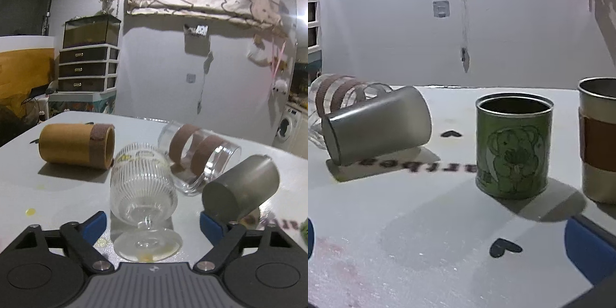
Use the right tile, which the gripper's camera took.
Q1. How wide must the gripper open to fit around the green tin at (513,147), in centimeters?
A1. 6.8 cm

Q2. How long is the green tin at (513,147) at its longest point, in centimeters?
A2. 10.5 cm

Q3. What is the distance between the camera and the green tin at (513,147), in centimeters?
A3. 33.5 cm

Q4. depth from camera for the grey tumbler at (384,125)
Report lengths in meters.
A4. 0.423 m

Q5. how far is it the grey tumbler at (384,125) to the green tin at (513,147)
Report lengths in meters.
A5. 0.154 m

